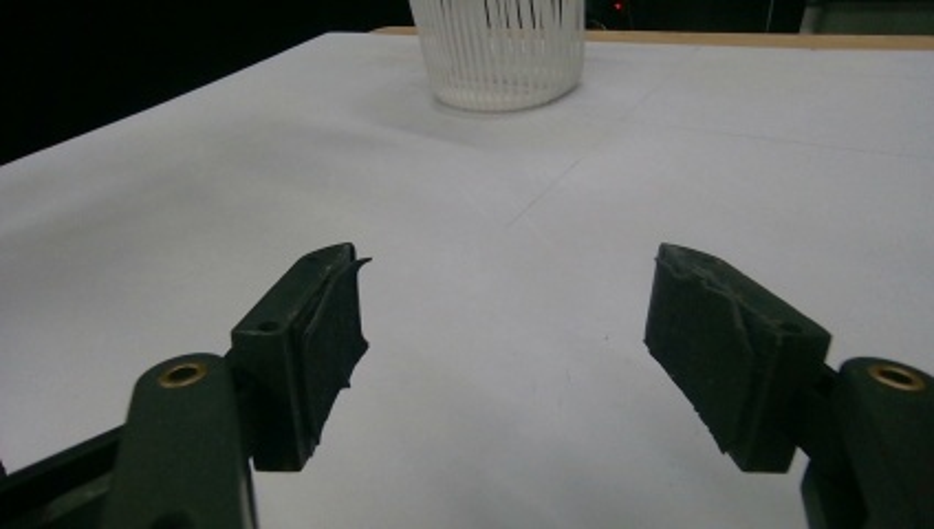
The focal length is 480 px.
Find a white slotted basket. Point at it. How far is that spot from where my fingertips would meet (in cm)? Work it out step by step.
Where the fingertips would meet: pixel (504, 292), depth ≈ 11.2 cm
White slotted basket: pixel (501, 45), depth ≈ 32.1 cm
Forward = object depth - fingertip depth = 32.1 - 11.2 = 20.9 cm
Right of the fingertips ≈ 1.5 cm
Down from the fingertips ≈ -15.4 cm
Distance = √(forward² + right² + down²) = √(20.9² + 1.5² + (-15.4)²) = 26.0 cm
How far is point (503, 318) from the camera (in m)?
0.196
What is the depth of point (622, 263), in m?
0.209
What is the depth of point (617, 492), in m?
0.137
